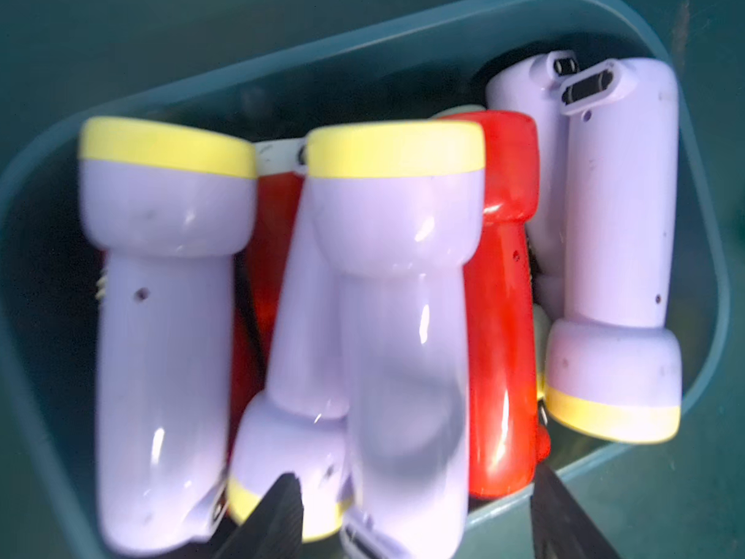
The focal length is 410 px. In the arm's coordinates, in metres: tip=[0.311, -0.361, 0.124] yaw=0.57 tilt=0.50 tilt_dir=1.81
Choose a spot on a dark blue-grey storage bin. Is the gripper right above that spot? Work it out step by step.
Dark blue-grey storage bin: pixel (24, 228)
Where the gripper would land: (408, 433)
Gap right in the image ≈ -0.112 m
Gap up in the image ≈ 0.051 m
Image right, in the arm's axes = (cos(yaw), sin(yaw)) = (cos(0.57), sin(0.57)) = (0.842, 0.540)
Image up, in the arm's axes = (-sin(yaw), cos(yaw)) = (-0.540, 0.842)
Move = gap right × image right + gap up × image up = -0.112 × (0.842, 0.540) + 0.051 × (-0.540, 0.842) = (-0.122, -0.018) m
Goal = tip + move = (0.311, -0.361) + (-0.122, -0.018) = (0.189, -0.379) m
Length of the move = √((-0.122)² + (-0.018)²) = 0.123 m
Lined up (within 0.02 m)? 0.123 ≥ 0.02, so no
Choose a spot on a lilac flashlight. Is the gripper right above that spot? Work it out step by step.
Lilac flashlight: pixel (393, 323)
Where the gripper would land: (408, 433)
Gap right in the image ≈ -0.004 m
Gap up in the image ≈ 0.027 m
Image right, in the arm's axes = (cos(yaw), sin(yaw)) = (cos(0.57), sin(0.57)) = (0.842, 0.540)
Image up, in the arm's axes = (-sin(yaw), cos(yaw)) = (-0.540, 0.842)
Move = gap right × image right + gap up × image up = -0.004 × (0.842, 0.540) + 0.027 × (-0.540, 0.842) = (-0.018, 0.021) m
Goal = tip + move = (0.311, -0.361) + (-0.018, 0.021) = (0.293, -0.340) m
Length of the move = √((-0.018)² + 0.021²) = 0.028 m
Lined up (within 0.02 m)? 0.028 ≥ 0.02, so no
